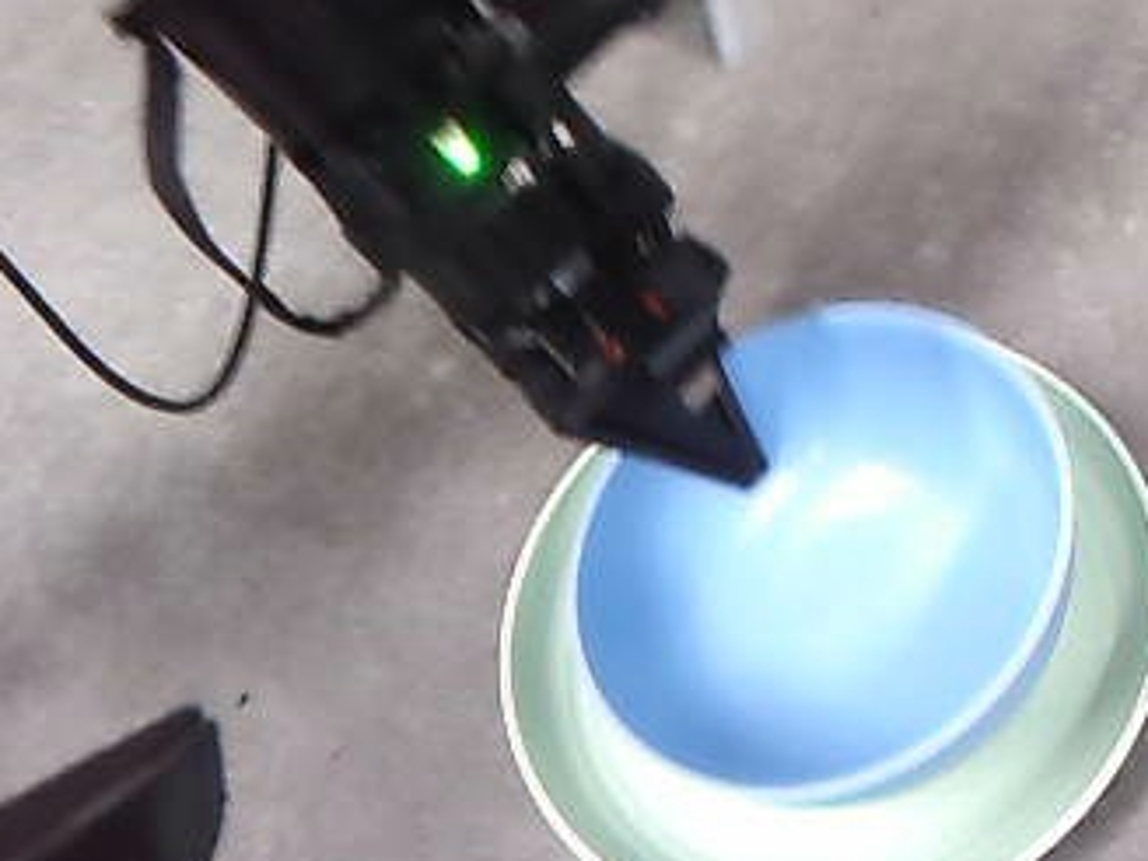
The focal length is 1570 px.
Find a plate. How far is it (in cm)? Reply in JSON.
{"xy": [1107, 698], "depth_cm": 44.2}
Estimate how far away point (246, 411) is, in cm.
58.7
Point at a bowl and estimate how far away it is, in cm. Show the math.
Pixel: (824, 537)
Endpoints: (648, 743), (1025, 377)
Apparent size = √((1025 - 648)² + (743 - 377)²) = 525 px
Physical size ≈ 14.3 cm
Depth = focal length · physical size / apparent size = 1570 · 14.3 / 525 = 42.8 cm
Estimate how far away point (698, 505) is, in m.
0.473
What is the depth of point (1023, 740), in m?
0.447
